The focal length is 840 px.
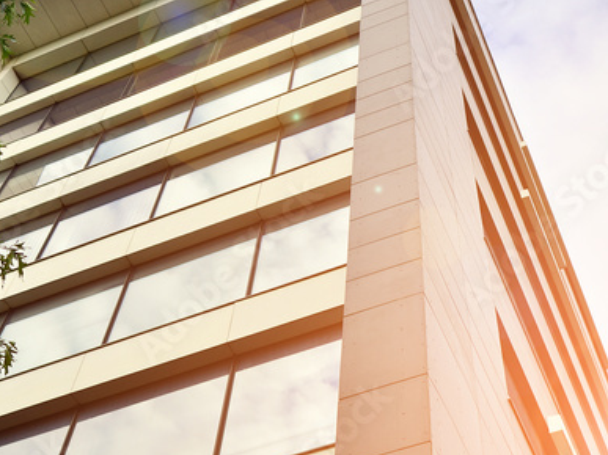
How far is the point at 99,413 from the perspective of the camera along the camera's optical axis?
1139 cm

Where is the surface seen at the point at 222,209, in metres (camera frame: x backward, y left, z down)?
(-13.60, 1.29, -0.30)

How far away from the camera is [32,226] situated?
56.0 feet

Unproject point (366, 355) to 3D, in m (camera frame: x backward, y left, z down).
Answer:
(-8.12, -0.62, 1.23)

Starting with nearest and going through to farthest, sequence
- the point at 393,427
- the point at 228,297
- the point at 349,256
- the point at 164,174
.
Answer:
the point at 393,427
the point at 349,256
the point at 228,297
the point at 164,174

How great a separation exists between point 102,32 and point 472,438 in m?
18.8

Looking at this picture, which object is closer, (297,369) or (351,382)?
(351,382)

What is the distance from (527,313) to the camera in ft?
56.8

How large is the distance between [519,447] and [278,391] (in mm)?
3863

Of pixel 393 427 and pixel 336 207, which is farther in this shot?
pixel 336 207

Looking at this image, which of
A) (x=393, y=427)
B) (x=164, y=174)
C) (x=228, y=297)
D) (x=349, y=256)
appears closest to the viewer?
(x=393, y=427)

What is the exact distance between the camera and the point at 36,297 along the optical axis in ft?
48.1

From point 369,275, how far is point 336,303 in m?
1.42

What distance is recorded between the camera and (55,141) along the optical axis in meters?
19.5

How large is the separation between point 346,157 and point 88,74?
11.3m

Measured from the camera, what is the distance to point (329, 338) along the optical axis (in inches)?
401

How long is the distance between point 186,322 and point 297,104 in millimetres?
5327

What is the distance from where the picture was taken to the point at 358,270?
9203 millimetres

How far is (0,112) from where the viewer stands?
22452 mm

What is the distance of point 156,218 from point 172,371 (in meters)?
4.30

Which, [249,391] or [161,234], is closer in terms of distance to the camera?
[249,391]

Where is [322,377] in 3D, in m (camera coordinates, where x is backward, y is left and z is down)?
(-9.75, -0.23, 1.72)

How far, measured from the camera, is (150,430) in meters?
10.6
